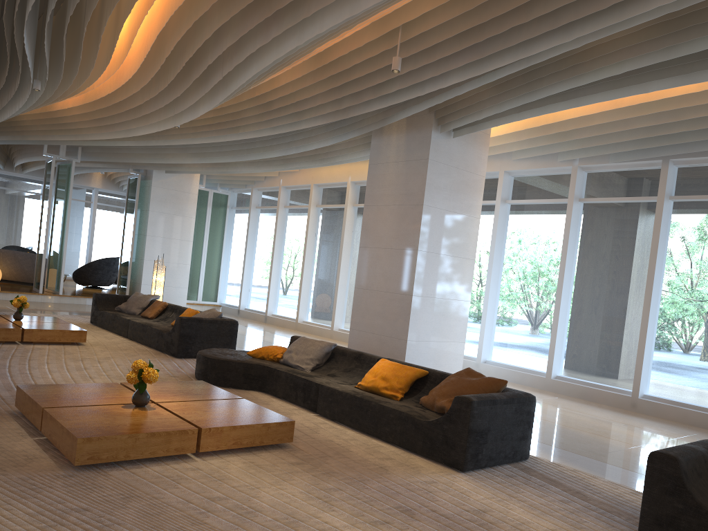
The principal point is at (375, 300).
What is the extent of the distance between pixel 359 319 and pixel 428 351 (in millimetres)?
1178

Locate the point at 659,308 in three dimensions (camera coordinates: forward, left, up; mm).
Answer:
(8563, -3967, -99)

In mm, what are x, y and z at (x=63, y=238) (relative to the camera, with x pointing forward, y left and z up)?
(14646, 7452, 1481)

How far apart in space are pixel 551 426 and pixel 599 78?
367 centimetres

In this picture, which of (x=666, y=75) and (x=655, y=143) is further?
(x=655, y=143)

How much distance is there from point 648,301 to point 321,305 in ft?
25.3

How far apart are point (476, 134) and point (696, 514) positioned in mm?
6637

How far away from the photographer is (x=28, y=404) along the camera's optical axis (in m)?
4.61

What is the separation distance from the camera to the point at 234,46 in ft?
22.8

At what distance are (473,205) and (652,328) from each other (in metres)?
3.05

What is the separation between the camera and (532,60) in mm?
5560

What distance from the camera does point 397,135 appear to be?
885 centimetres

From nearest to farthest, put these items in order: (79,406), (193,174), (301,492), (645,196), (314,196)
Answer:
(301,492)
(79,406)
(645,196)
(314,196)
(193,174)

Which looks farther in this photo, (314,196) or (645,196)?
(314,196)

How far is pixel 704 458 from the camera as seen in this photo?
3737 millimetres

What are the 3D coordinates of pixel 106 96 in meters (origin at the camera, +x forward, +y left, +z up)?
(10.56, 4.62, 3.52)

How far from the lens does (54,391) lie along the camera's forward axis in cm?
484

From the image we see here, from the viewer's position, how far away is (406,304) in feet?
27.9

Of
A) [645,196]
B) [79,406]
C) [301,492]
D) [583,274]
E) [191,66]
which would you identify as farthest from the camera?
[583,274]

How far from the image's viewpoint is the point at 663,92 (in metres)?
7.24

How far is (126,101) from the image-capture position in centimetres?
1028

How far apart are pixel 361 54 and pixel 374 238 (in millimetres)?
2840

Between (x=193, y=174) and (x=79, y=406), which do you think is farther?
(x=193, y=174)
